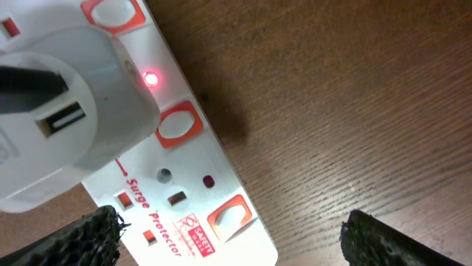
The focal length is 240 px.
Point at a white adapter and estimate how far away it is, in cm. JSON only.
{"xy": [63, 137], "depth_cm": 7.5}
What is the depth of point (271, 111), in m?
0.140
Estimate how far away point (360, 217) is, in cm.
8.5
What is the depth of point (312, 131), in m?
0.144
